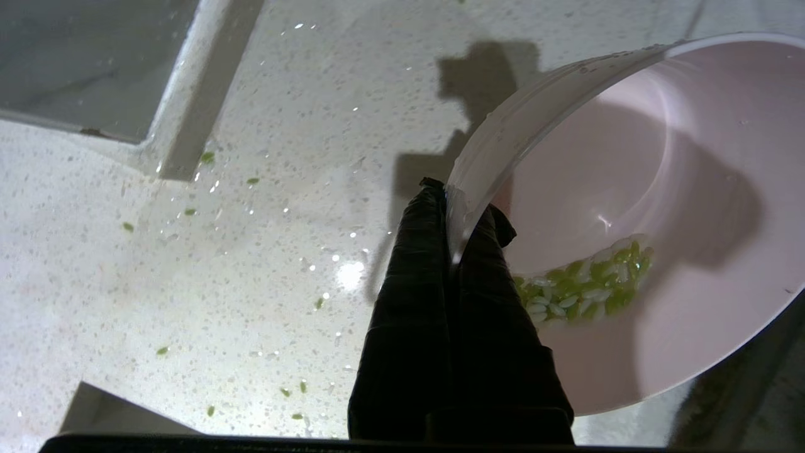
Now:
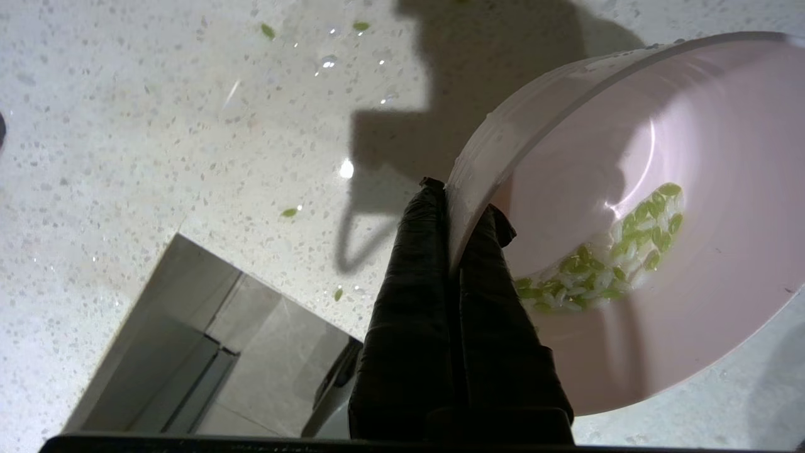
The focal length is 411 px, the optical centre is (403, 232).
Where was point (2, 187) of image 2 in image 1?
out of view
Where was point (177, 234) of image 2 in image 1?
[81, 382]
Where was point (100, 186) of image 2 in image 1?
[21, 355]
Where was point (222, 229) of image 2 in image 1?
[115, 372]
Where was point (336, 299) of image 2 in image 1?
[211, 414]
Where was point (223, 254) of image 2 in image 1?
[118, 391]
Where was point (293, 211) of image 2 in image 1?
[166, 349]
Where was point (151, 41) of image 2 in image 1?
[52, 248]
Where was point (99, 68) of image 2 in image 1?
[17, 272]
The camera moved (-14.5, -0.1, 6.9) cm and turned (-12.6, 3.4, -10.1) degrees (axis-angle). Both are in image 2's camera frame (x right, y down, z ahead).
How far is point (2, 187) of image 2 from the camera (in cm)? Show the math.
Match in image 1: out of view, so can't triangulate
Depth by eye ≈ 22.9 cm
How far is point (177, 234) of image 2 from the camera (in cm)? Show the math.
Match in image 1: (81, 382)
Lens distortion: small
Without the rotation = (81, 382) rotated by (12.6, -3.4, 10.1) degrees = (40, 231)
Shift in x = 40 - 177 = -137 px
Pixels from centre = 40 - 403 = -363 px
Depth = (focal length × move right - pixels from centre × move ahead) / shift = (411 × (-14.5) - (-363) × 6.9) / (-137) = (-5959.5 - (-2504.7)) / (-137) = -3454.8 / (-137) = 25.2 cm
